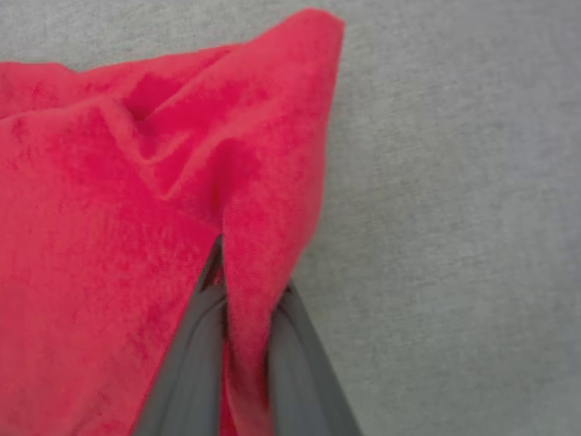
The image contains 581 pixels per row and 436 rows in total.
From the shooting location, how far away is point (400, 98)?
15.6cm

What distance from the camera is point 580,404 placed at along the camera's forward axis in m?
0.144

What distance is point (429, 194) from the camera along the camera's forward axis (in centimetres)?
15.1

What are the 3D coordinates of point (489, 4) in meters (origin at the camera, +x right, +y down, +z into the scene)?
(0.091, -0.098, 0.162)

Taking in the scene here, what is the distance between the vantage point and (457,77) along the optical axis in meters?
0.157

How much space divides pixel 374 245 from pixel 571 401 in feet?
0.331

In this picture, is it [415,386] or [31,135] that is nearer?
[31,135]

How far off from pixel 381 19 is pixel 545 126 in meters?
0.085

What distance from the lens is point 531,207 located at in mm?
151

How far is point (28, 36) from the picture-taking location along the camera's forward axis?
0.515 feet

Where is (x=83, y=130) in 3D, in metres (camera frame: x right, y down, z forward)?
(-0.083, -0.036, 0.122)

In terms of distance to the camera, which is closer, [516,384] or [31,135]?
[31,135]

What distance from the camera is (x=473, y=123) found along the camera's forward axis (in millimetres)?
155

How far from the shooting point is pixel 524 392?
0.473ft

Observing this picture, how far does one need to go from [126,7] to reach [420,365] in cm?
22.0

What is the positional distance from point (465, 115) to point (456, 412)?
0.412 ft

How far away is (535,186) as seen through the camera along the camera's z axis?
0.498 ft

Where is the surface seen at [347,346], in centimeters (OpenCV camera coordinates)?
(2.4, 5.5, 14.5)

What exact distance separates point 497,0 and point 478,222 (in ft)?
0.340

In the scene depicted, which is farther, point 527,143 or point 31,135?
point 527,143

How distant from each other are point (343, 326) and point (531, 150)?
4.28 inches
